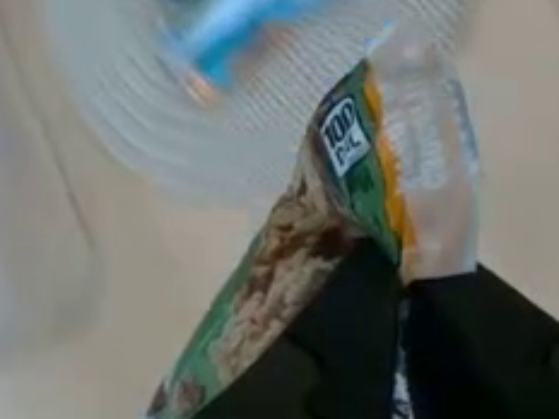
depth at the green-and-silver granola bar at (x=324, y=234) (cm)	11.1
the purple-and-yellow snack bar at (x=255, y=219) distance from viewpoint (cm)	Not in this picture
